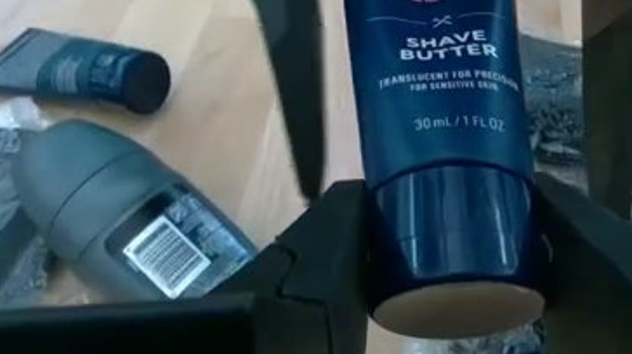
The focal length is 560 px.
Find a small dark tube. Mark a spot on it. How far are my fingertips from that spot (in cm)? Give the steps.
Where the fingertips would meet: pixel (451, 193), depth: about 11.0 cm
Small dark tube: pixel (457, 243), depth: about 8.4 cm
Forward = object depth - fingertip depth = 8.4 - 11.0 = -2.6 cm
Right of the fingertips: about -0.1 cm
Down from the fingertips: about 0.3 cm
Total distance = sqrt(forward^2 + right^2 + down^2) = sqrt((-2.6)^2 + (-0.1)^2 + 0.3^2) = 2.6 cm
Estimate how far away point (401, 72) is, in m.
0.10
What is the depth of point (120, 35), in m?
0.29
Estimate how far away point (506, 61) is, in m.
0.10
